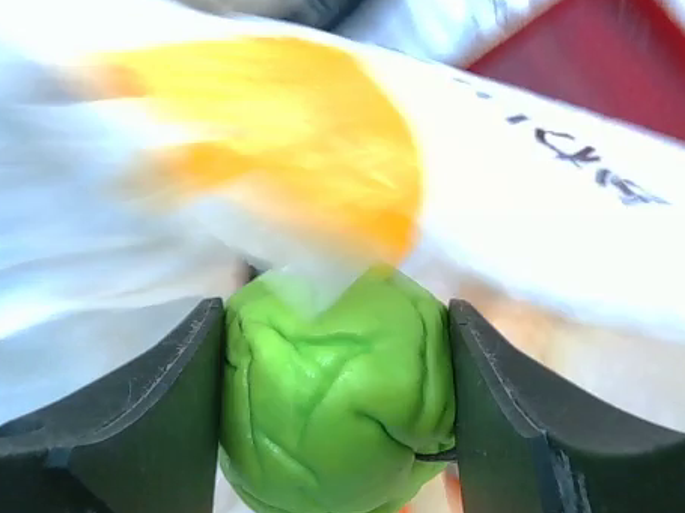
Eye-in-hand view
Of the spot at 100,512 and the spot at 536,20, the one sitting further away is the spot at 536,20.
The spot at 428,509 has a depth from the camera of 25.7 cm.
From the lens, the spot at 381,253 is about 14.1 cm away.
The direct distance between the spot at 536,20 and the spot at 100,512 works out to 33.4 cm.
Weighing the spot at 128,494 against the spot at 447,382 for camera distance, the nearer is the spot at 128,494.
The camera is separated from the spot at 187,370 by 10.3 cm.
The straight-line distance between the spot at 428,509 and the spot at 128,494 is 20.6 cm.
